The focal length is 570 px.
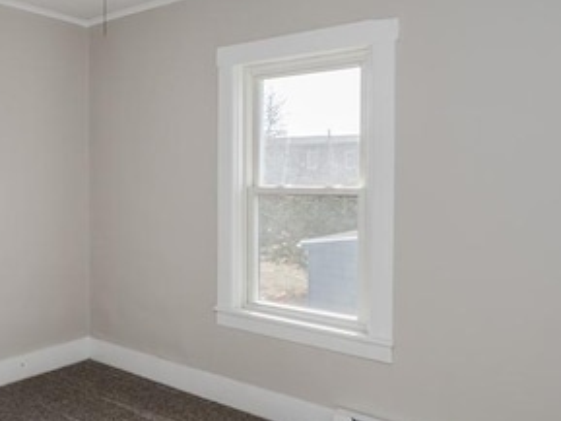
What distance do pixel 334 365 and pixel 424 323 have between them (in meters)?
0.54

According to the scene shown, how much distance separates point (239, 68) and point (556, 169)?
1696 mm

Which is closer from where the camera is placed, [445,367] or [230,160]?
[445,367]

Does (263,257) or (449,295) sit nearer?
(449,295)

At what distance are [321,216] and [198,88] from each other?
3.62ft

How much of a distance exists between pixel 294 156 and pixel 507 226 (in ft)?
3.80

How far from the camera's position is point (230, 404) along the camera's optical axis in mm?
3540

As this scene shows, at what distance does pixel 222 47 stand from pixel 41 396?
2444 millimetres

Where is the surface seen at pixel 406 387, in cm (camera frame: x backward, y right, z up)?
(-303, 57, -85)

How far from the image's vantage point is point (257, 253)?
3566 millimetres

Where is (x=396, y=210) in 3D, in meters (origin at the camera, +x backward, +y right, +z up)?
(-2.99, 0.53, 0.01)

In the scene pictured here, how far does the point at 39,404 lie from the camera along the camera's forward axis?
3.31 meters

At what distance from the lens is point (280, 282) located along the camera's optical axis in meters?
3.50

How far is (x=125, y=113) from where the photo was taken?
3.90 metres

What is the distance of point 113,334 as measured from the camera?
13.4ft

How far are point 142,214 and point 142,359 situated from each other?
1007mm

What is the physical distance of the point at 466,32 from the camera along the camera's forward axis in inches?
110

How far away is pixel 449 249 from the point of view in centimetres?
289

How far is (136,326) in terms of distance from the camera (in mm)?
3959

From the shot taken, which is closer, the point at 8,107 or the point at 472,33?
the point at 472,33

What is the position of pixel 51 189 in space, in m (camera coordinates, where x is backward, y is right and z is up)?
(-3.86, -1.63, 0.15)
